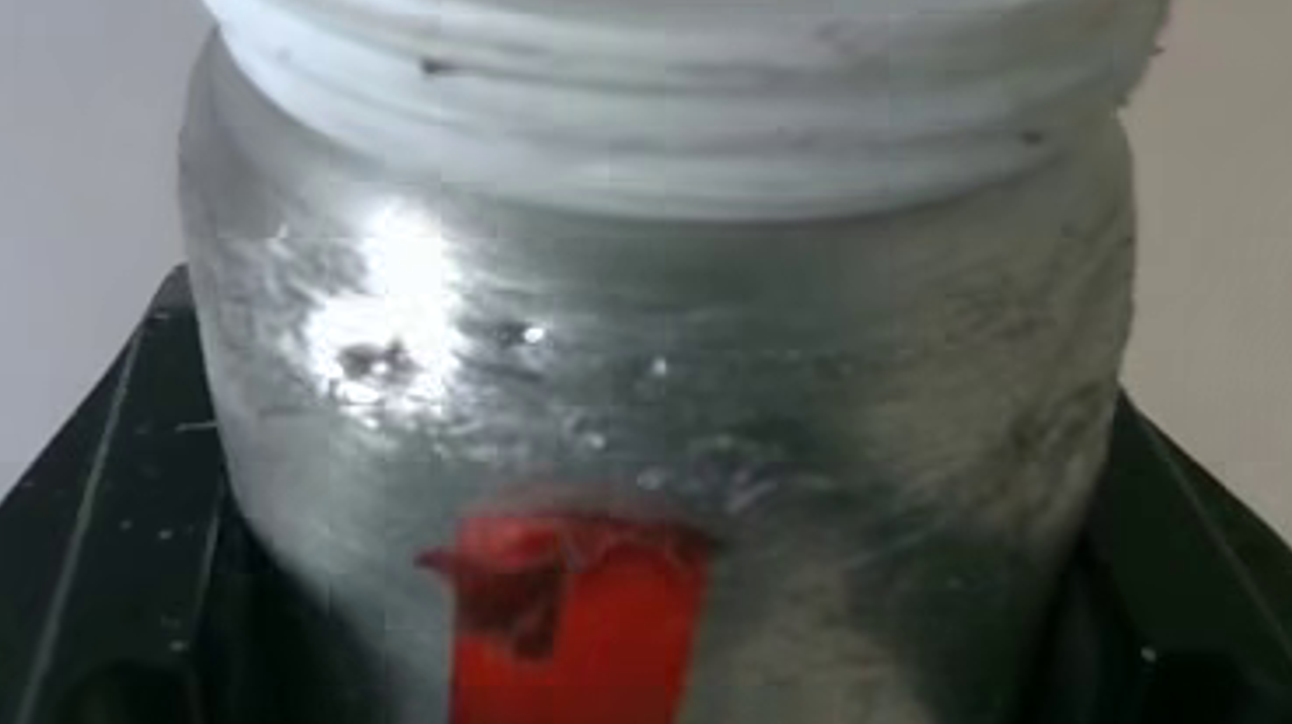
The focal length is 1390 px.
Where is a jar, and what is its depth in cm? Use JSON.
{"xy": [656, 362], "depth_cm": 5.3}
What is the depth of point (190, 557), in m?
0.063
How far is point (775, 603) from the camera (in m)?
0.057
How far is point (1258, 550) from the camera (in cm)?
6.6
